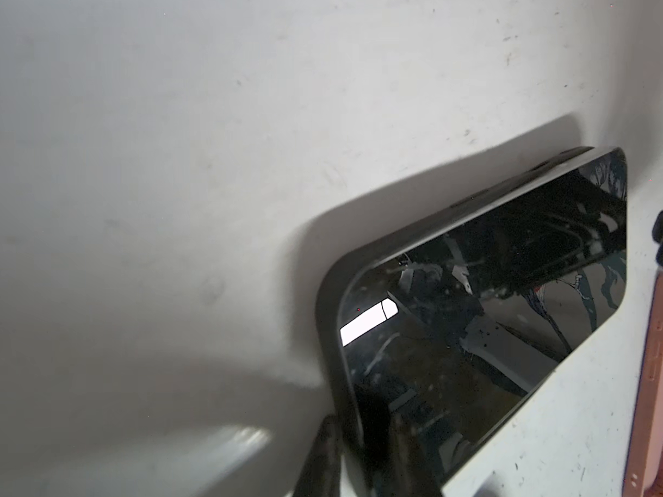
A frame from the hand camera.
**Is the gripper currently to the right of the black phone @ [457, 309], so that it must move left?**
no

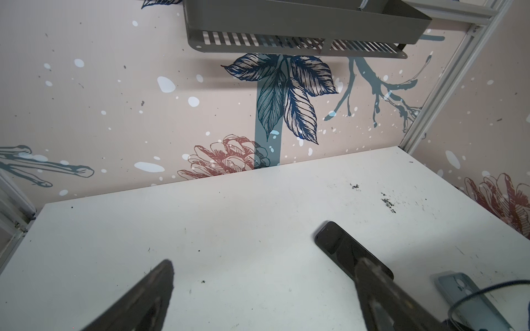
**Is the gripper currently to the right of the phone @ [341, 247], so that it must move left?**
no

